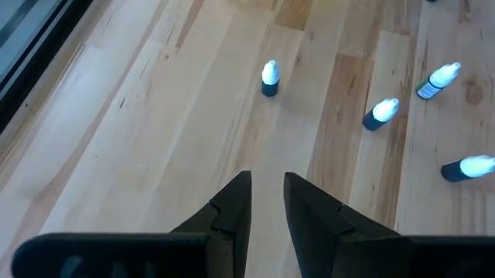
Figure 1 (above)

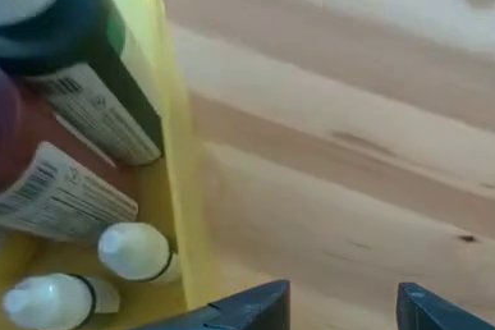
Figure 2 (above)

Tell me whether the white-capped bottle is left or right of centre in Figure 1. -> Right.
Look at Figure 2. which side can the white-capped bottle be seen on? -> Left.
